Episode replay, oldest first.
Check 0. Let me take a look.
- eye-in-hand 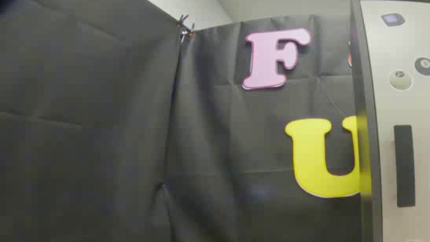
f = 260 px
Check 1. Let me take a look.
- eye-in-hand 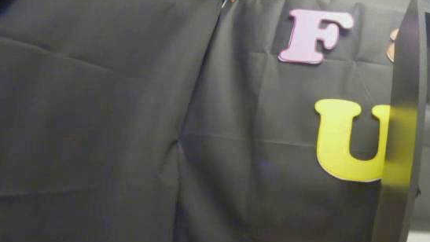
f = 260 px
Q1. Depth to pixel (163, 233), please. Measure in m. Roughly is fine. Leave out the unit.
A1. 0.85

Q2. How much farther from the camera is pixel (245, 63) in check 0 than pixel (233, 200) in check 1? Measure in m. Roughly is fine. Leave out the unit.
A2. 0.27

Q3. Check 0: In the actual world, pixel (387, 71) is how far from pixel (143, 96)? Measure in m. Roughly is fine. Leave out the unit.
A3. 0.92

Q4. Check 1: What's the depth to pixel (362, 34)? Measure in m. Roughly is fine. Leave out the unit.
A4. 0.93

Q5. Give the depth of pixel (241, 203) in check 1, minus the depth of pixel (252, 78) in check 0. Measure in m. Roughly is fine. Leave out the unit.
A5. -0.23

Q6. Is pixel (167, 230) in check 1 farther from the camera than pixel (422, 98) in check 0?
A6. Yes.

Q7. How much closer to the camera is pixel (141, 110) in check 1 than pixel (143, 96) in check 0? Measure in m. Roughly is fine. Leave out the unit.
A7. 0.18

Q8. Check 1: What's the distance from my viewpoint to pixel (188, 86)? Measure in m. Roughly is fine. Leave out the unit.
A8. 1.05

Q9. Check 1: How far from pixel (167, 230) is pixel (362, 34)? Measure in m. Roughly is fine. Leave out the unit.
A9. 1.22

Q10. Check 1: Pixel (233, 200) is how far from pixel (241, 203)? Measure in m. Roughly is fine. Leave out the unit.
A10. 0.03

